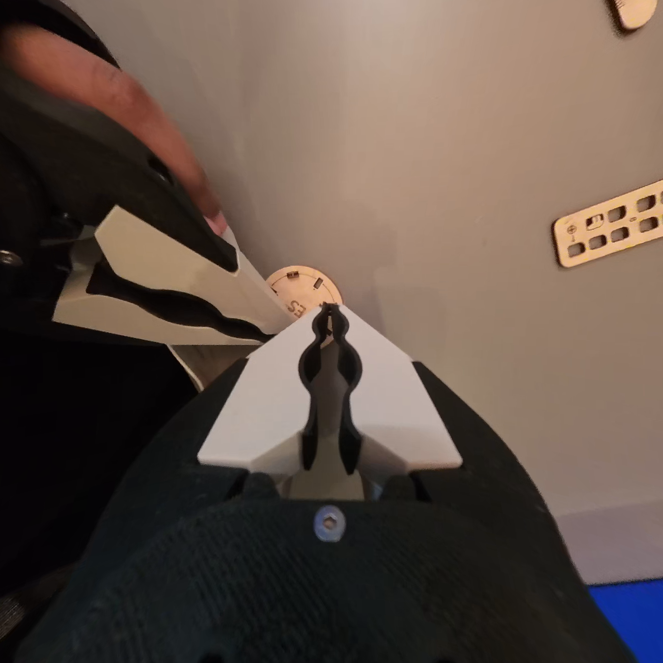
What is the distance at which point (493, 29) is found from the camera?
0.395ft

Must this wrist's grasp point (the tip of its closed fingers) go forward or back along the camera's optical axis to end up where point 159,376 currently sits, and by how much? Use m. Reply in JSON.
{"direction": "forward", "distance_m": 0.035}

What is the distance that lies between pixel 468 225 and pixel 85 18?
219 millimetres

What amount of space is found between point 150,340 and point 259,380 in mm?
74

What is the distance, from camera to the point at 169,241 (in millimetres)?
91

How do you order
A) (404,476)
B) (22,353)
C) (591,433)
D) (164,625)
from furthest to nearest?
(591,433), (22,353), (404,476), (164,625)

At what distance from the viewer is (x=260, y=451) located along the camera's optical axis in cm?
6.6

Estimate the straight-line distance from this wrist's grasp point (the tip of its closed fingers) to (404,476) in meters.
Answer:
0.10

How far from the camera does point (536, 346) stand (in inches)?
6.14

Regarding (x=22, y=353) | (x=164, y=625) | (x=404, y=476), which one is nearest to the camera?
(x=164, y=625)

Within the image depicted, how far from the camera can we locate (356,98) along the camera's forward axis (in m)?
0.13

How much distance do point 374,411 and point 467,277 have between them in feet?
0.36

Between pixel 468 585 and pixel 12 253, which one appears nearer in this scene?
pixel 468 585

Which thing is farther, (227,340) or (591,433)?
(591,433)

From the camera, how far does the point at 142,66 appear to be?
0.14 metres

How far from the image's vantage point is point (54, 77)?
7.7 cm

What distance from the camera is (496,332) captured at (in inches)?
6.19

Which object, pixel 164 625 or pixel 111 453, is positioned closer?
pixel 164 625

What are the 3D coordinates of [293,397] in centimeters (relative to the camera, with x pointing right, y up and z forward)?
(-1.1, -1.9, 8.0)

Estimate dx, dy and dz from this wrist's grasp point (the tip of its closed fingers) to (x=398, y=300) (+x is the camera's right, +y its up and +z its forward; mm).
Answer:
(38, 3, 7)

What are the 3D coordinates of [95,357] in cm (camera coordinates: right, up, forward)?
(-13.6, -1.5, 16.0)

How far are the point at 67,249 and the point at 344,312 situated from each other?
110mm

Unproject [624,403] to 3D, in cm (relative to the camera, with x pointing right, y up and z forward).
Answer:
(16.6, -4.1, 15.8)

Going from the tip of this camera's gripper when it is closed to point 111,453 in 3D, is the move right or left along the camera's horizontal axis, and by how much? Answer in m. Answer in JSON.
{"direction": "left", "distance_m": 0.132}

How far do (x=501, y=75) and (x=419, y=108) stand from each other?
0.118ft

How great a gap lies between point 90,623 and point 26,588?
0.621ft

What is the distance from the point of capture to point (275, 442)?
6.7 cm
